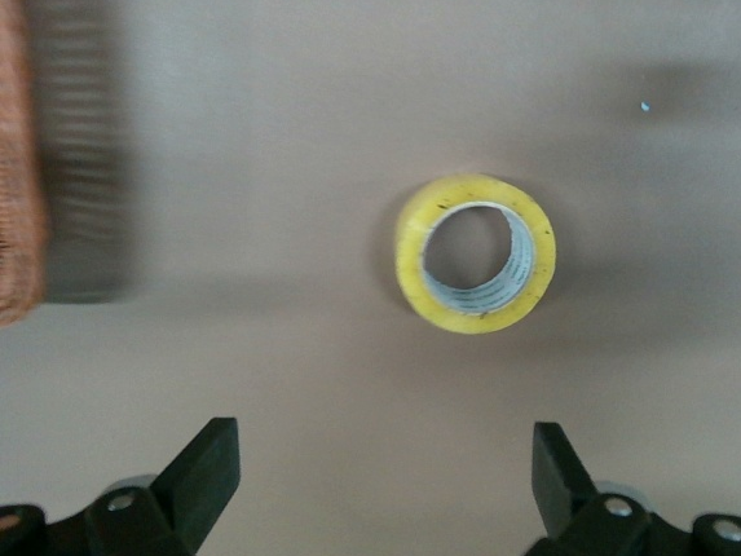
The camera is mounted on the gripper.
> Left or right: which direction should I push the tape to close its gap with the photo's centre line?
left
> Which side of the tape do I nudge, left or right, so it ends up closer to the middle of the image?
right
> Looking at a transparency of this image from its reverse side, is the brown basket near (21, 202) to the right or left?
right
